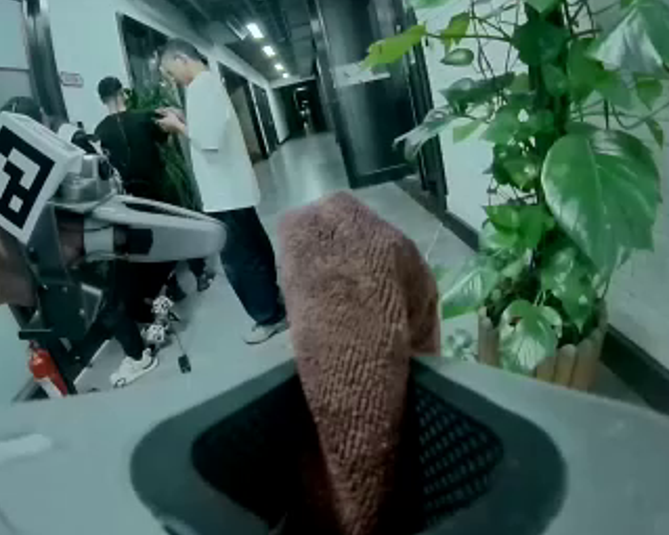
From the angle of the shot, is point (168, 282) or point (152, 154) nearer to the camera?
point (152, 154)

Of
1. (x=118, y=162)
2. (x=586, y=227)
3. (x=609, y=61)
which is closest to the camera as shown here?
(x=609, y=61)

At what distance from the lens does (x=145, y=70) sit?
265.3 cm

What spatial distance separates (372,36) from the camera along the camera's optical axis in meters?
2.887

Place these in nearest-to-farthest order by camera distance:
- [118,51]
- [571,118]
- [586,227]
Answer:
1. [586,227]
2. [571,118]
3. [118,51]

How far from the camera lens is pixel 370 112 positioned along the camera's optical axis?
10.674ft

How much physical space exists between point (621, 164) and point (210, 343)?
6.415 ft

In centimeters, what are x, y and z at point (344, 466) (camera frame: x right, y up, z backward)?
(0.2, -5.8, -8.9)

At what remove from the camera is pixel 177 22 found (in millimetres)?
3120

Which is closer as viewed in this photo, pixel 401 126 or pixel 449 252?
pixel 449 252

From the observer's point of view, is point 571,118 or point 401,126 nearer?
point 571,118

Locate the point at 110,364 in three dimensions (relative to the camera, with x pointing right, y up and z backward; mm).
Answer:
(-1396, -661, -1819)

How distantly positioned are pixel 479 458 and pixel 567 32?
0.719 meters

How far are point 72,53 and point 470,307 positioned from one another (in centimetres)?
291.9

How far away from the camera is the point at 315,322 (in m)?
0.088

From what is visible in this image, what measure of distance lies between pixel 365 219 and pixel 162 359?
2011mm

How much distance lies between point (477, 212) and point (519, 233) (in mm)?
1319

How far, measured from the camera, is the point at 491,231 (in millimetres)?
632

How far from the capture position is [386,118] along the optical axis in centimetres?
327.5

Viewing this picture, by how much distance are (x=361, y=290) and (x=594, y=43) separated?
18.45 inches

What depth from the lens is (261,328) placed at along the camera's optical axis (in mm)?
1797

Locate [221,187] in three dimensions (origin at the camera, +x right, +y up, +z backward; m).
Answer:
(-0.509, 0.339, -1.342)

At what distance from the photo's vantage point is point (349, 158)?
349.3 centimetres
